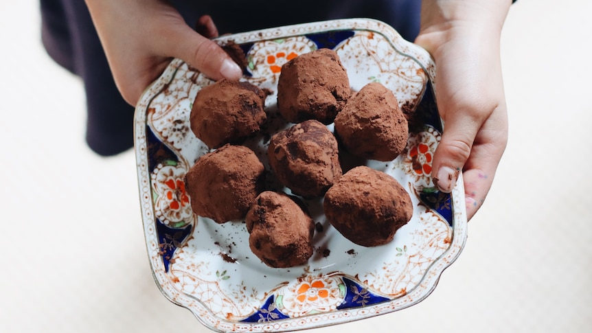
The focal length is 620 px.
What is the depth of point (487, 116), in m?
0.366
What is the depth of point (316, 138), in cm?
33.4
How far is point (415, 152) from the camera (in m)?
0.357
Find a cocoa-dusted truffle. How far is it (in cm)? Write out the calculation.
Pixel: (367, 206)
Edges: (325, 198), (412, 215)
Span in the image = sqrt((412 - 325)**2 + (215 - 198)**2) = 89 px
Actual span ~ 4.7 cm
Distance from the camera = focal length * actual span / span in the image = 620 * 4.7 / 89 = 32.7 cm
